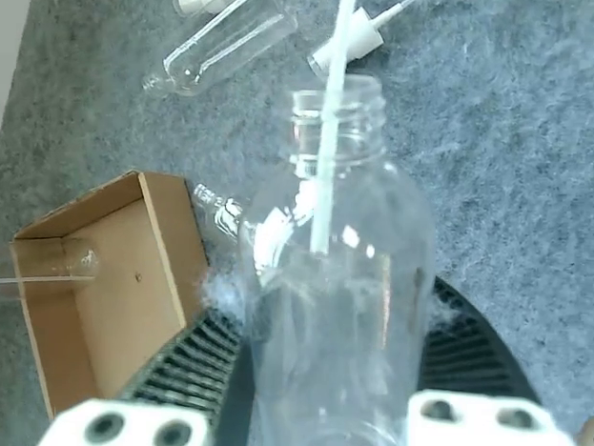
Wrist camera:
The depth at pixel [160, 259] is 32.0 centimeters.
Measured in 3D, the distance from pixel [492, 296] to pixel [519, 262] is 2.2 centimeters.
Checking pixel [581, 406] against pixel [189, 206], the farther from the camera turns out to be pixel [189, 206].
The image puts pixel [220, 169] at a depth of 29.7 centimeters.
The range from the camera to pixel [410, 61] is 24.1 centimeters.
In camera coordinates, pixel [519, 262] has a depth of 22.2 centimeters.
